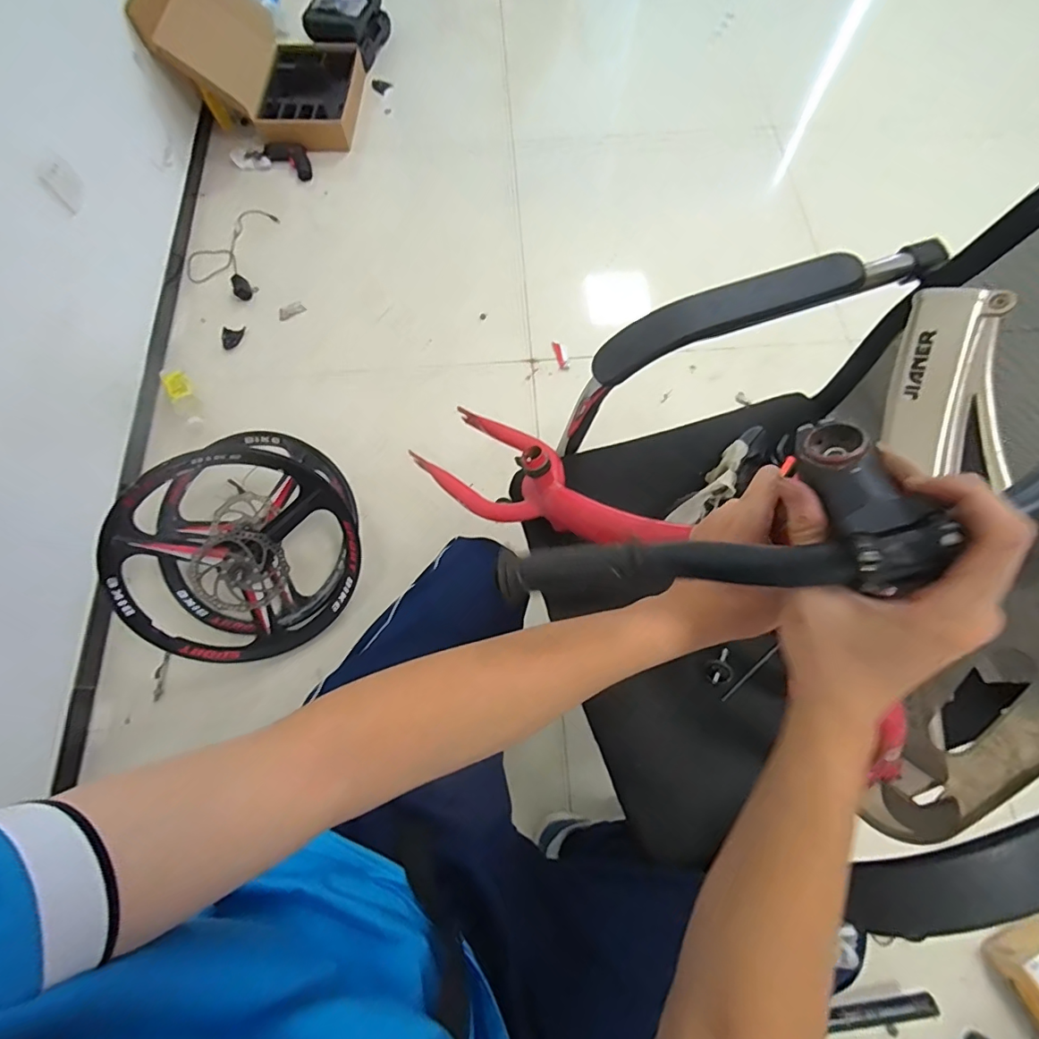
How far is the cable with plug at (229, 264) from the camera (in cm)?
137.9
